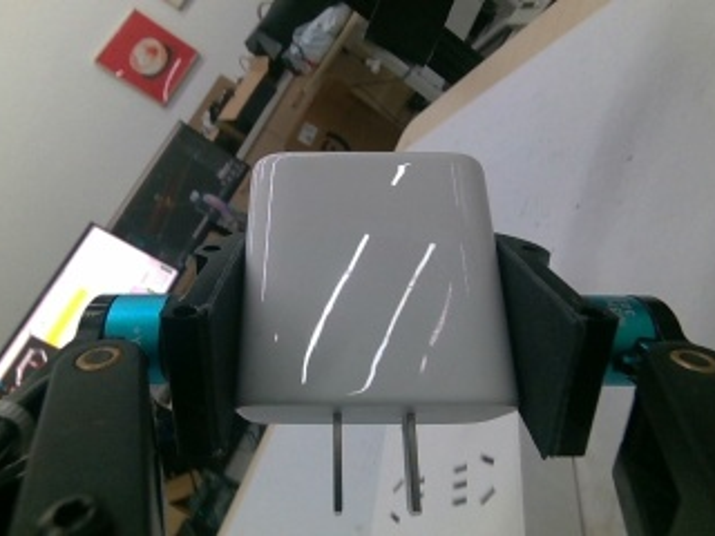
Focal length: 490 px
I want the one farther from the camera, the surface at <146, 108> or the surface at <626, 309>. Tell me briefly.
The surface at <146, 108>, I'd say.

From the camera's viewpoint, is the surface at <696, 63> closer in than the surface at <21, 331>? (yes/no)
yes

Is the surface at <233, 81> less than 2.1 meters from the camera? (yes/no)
no

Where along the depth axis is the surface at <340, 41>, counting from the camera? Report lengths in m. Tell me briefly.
Looks like 2.10 meters.

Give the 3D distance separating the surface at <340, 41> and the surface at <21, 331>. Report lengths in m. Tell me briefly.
The distance is about 1.69 meters.

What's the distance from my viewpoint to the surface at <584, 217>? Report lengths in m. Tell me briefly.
It's roughly 0.26 meters from the lens.

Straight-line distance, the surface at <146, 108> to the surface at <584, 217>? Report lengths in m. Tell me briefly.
Close to 3.40 meters.

